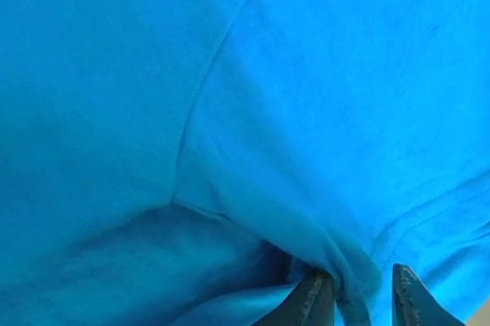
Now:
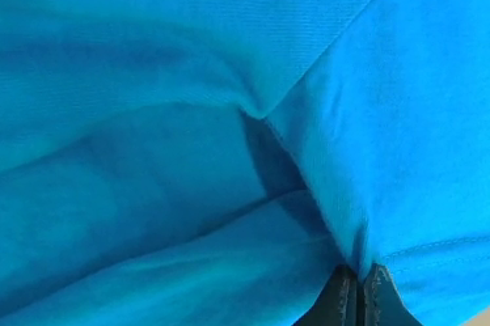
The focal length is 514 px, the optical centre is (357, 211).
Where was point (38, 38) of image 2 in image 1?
out of view
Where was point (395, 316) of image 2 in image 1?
on the gripper
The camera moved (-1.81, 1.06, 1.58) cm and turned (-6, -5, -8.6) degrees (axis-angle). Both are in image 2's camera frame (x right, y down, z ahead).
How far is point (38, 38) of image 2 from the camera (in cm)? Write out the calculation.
Same point in image 1: out of view, so can't triangulate
Estimated depth ~ 8.7 cm
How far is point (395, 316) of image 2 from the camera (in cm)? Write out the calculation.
Same point in image 1: it moves with the camera, so can't triangulate
Estimated depth ~ 10.4 cm
